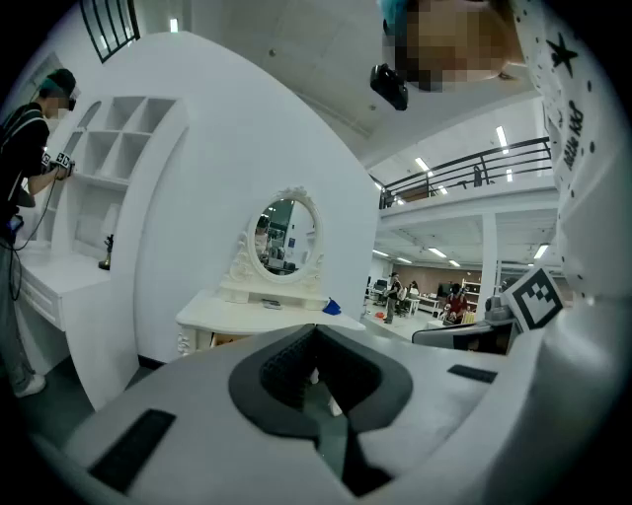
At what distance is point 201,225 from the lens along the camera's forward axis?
0.816 metres

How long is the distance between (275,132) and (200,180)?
0.685 m

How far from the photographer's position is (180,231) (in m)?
0.754

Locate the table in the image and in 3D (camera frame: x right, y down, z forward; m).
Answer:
(257, 314), at (-0.308, 0.324, 0.732)

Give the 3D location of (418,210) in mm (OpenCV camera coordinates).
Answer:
(2253, -942, 2836)

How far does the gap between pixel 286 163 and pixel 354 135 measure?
5234 mm

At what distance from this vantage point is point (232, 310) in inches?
26.98

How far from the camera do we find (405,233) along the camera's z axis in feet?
14.093

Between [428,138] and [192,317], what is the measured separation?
6.186 m

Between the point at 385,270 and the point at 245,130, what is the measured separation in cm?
642.9

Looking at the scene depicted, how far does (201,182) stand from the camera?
0.800m

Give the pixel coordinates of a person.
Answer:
(31, 157)

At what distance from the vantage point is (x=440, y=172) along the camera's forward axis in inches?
116.49

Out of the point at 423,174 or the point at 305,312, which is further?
the point at 423,174

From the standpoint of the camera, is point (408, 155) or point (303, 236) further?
point (408, 155)

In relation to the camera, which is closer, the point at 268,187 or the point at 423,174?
the point at 268,187

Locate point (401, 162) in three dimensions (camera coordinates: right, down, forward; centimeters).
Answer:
(320.1, -340.4, 460.7)

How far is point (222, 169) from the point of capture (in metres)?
0.854

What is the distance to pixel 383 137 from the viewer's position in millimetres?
4115
